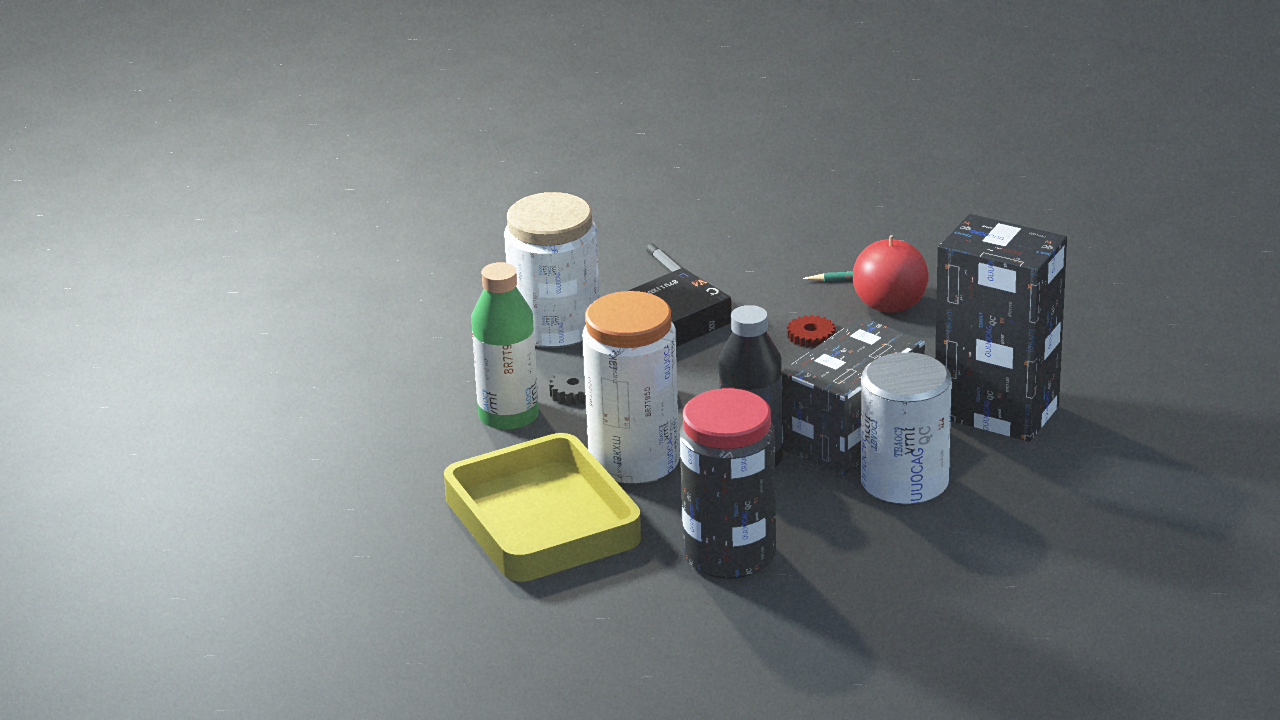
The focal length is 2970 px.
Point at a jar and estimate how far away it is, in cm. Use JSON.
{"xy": [554, 263], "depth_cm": 266.7}
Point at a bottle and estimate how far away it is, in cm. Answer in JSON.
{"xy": [504, 351], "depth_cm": 256.5}
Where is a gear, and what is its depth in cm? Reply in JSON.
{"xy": [810, 330], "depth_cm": 273.0}
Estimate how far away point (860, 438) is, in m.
2.53
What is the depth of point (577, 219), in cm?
267.2
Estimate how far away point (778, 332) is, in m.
2.73
